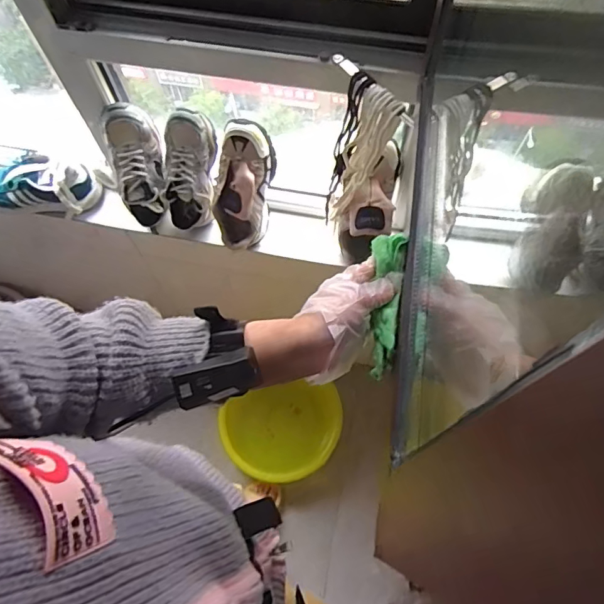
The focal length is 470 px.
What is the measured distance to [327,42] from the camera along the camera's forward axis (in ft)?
2.25

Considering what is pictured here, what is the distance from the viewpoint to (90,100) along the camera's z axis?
92.0 centimetres

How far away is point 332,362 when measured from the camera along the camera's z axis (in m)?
0.44

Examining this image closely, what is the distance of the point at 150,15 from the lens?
0.71 m

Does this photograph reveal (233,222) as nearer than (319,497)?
Yes

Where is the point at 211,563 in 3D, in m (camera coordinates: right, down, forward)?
(-0.068, 0.197, 0.370)

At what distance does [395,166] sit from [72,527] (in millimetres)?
757

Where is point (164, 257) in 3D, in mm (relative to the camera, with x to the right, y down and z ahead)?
(-329, -108, 1122)

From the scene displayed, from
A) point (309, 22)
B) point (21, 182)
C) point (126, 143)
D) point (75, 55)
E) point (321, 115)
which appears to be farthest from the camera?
point (321, 115)

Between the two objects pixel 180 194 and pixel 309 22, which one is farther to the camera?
pixel 180 194

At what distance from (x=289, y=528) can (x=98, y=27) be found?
131.3 centimetres

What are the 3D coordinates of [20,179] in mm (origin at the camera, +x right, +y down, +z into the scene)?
(-604, -263, 1001)

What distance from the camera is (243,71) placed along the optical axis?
0.72 metres

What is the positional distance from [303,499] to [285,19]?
4.141ft

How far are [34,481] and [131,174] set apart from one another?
2.547 feet

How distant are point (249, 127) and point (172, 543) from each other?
713 millimetres

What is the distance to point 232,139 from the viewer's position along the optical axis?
0.85 meters

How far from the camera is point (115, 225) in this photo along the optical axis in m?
1.06

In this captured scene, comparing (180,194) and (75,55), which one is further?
(180,194)

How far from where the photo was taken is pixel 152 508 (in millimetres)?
303

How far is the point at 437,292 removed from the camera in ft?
1.50

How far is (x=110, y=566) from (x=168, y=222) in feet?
2.71

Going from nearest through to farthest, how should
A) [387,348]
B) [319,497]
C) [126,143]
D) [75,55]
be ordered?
[387,348], [75,55], [126,143], [319,497]
